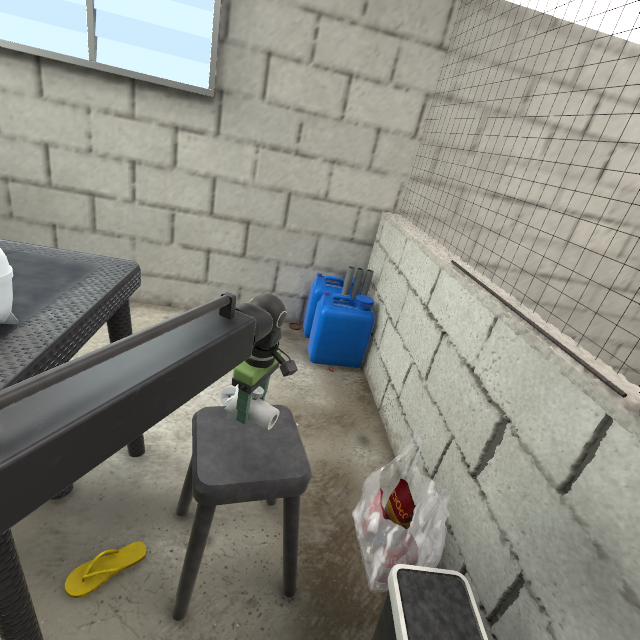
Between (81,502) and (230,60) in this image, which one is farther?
(230,60)

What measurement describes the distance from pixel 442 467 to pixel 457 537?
0.20 metres

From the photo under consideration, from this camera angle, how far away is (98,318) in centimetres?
88.5

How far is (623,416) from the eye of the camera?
69.0 centimetres

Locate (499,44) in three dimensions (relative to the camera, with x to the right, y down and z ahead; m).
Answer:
(0.909, -1.395, 1.935)

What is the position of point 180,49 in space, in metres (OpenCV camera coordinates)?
(-0.652, -1.265, 1.786)

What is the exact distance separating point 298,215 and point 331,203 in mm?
203

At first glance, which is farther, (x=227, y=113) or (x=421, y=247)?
(x=227, y=113)

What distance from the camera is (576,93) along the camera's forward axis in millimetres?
2078

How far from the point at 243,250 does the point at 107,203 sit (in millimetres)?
763

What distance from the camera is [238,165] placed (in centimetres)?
206.9

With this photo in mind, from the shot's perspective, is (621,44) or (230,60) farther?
(621,44)

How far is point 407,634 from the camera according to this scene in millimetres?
714

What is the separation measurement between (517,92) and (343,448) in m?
2.05

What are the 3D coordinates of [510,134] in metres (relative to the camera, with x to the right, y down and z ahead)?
(1.067, -1.039, 2.140)

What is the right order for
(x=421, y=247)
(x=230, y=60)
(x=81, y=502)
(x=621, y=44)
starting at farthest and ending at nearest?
(x=621, y=44) > (x=230, y=60) > (x=421, y=247) > (x=81, y=502)

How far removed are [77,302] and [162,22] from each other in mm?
1579

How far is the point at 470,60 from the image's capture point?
1955 millimetres

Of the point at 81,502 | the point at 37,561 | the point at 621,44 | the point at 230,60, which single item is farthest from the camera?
the point at 621,44

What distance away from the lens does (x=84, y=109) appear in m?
1.88

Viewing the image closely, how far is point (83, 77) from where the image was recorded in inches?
71.77

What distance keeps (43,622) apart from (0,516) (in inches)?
35.04

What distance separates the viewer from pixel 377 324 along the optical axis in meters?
2.08
